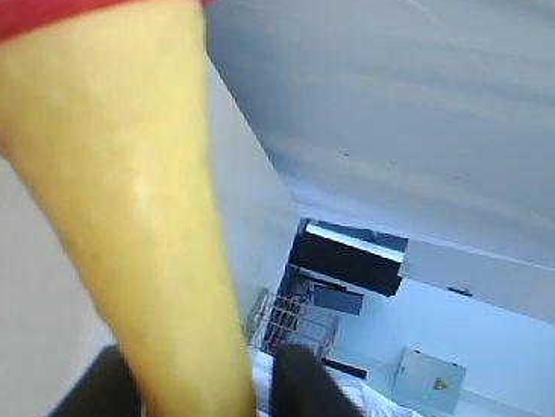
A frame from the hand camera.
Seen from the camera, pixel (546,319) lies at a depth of 4.02 metres.
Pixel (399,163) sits 1.50 metres from the camera.
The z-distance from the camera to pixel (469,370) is 4.64 metres.
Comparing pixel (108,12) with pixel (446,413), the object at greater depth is pixel (446,413).
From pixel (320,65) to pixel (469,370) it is 3.85 metres.
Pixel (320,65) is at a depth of 1.14 metres.
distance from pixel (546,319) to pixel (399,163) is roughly 2.84 metres
